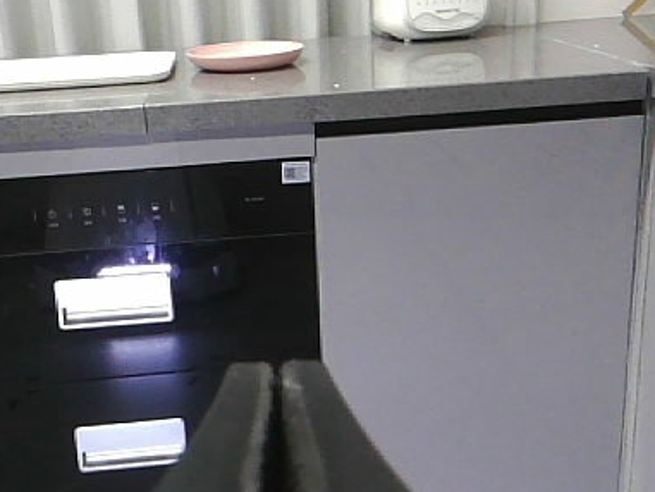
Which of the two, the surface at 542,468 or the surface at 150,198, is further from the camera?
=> the surface at 542,468
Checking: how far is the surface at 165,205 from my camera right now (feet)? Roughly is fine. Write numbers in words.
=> four feet
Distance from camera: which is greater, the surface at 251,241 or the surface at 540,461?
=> the surface at 540,461
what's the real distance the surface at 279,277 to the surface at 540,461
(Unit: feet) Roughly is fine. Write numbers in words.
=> two feet
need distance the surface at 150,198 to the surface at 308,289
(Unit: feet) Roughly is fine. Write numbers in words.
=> one foot
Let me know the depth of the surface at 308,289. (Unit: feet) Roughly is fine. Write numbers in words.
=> four feet
